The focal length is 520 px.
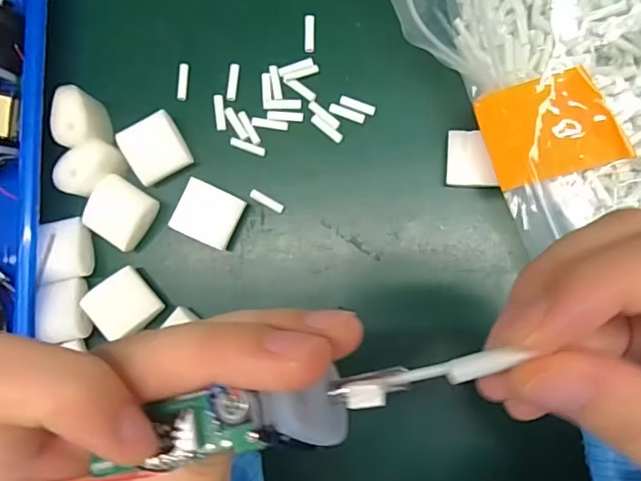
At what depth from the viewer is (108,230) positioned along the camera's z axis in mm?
320

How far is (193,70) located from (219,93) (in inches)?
0.92

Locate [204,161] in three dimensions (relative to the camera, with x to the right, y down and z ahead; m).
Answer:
(-0.074, -0.051, 0.332)

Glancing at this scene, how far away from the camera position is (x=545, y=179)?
0.926 ft

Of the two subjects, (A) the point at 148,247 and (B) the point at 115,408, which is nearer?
(B) the point at 115,408

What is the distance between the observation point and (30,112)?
316 mm

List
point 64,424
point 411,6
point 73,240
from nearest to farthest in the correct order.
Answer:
1. point 64,424
2. point 411,6
3. point 73,240

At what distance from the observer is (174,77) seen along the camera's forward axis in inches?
13.18

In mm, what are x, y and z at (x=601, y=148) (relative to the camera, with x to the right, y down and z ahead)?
(151, -50, 272)

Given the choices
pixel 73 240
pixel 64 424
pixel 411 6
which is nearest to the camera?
pixel 64 424

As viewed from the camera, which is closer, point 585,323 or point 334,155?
point 585,323

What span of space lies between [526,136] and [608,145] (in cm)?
4.3

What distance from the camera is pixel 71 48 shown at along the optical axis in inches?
13.38

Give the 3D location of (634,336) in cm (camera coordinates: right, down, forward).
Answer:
(9.0, 2.7, 14.6)

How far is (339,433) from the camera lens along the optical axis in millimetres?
122

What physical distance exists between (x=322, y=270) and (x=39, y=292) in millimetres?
165

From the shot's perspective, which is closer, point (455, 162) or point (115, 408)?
point (115, 408)

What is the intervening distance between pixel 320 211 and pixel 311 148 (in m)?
0.04

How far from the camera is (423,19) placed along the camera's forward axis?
29.4 centimetres

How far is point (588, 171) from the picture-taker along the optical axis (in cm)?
28.0

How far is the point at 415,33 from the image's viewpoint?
287mm

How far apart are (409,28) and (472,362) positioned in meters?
0.23

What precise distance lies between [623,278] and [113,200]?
0.938ft
